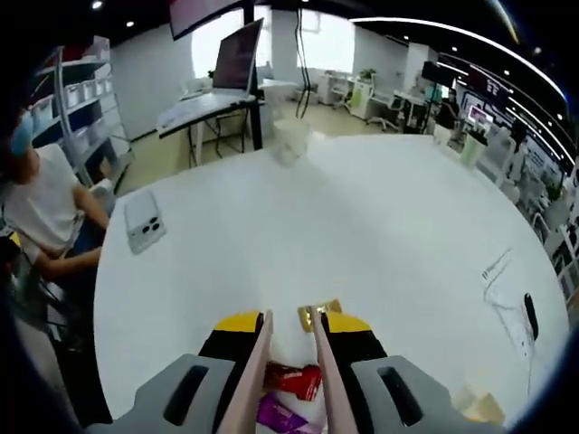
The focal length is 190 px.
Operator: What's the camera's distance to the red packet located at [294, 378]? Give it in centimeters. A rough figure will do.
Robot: 13cm.
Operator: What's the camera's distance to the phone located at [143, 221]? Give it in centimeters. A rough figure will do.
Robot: 25cm.
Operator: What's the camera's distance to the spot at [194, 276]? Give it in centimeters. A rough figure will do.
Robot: 21cm.
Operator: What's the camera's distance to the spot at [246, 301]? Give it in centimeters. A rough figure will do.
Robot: 19cm.
